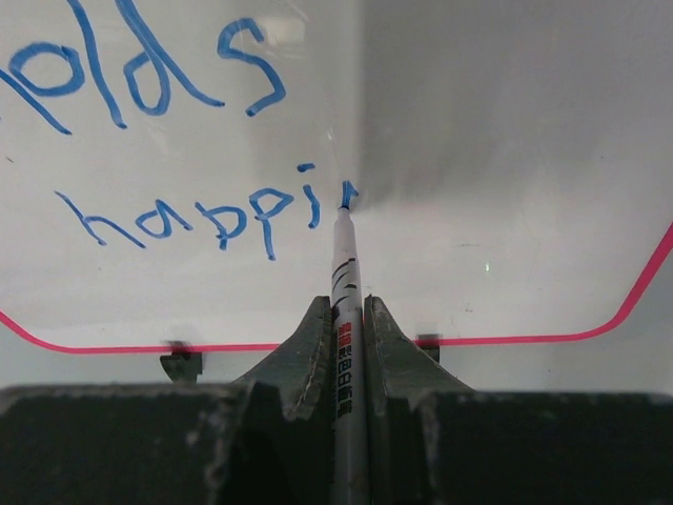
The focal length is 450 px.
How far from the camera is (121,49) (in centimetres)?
14.2

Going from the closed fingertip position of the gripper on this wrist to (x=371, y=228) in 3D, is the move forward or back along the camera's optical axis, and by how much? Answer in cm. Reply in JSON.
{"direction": "forward", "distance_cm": 4.6}

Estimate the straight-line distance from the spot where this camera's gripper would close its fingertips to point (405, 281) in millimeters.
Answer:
79

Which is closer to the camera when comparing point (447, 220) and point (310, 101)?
point (310, 101)

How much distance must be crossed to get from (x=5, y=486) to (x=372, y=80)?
139 millimetres

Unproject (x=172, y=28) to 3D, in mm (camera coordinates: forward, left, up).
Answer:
(137, 49, 67)

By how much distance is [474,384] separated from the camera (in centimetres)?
28.7

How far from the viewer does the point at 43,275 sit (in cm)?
23.4

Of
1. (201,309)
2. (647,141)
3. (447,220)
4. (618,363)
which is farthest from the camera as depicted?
(618,363)

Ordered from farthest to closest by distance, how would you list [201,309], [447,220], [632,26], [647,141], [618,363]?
1. [618,363]
2. [201,309]
3. [447,220]
4. [647,141]
5. [632,26]

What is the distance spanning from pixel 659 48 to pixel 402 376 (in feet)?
0.421

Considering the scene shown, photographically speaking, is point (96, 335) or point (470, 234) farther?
point (96, 335)

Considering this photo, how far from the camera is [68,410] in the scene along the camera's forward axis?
0.110 ft

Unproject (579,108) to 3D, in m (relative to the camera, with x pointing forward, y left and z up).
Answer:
(0.147, -0.081, 0.048)

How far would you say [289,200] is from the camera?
18.6cm

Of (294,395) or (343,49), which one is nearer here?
(294,395)

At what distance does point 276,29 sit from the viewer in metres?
0.135

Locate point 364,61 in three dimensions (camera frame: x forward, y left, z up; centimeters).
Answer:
(14.0, -0.9, 5.9)

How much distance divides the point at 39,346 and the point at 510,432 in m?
0.371

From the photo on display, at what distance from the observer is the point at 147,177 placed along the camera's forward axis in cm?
18.1

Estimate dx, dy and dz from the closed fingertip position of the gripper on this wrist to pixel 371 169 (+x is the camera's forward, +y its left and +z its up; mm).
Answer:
(23, -9, 49)

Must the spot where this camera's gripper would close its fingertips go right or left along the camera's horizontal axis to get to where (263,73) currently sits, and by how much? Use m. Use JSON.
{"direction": "left", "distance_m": 0.028}

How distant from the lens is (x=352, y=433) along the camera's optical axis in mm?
94

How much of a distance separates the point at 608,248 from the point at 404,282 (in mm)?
93

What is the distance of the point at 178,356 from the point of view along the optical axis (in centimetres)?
28.0

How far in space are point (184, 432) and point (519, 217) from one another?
7.02 inches

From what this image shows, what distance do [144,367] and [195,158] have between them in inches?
7.73
